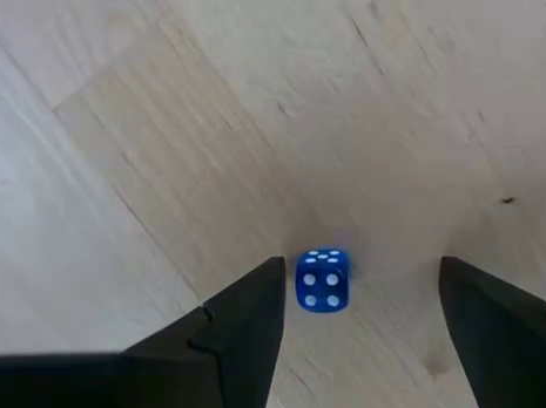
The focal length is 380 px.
Relative to the gripper, is the tiny blue die on the left? Answer in JSON.
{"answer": true}
What is the depth value of the tiny blue die, in mm? Answer in JSON.
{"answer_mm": 100}
